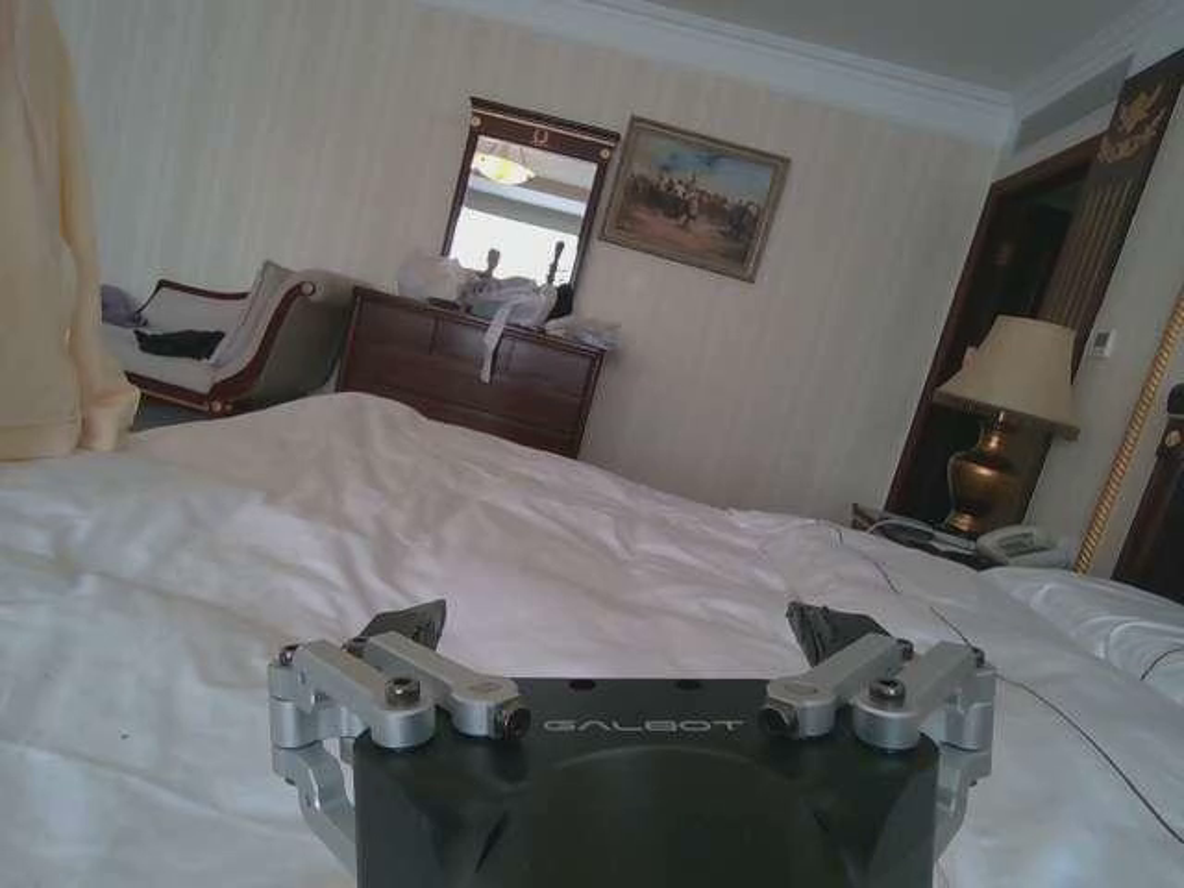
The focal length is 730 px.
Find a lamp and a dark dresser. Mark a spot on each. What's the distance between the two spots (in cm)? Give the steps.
Lamp: pixel (1005, 415), depth ≈ 228.1 cm
Dark dresser: pixel (472, 378), depth ≈ 327.9 cm
Difference across the image ≈ 185.2 cm
Depth difference = 327.9 - 228.1 = 99.8 cm
Straight-line distance = sqrt(difference across the image^2 + depth difference^2) = sqrt(185.2^2 + 99.8^2) = 210.4 cm
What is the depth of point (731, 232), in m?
3.576
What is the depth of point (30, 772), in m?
0.375
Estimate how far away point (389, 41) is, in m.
3.582
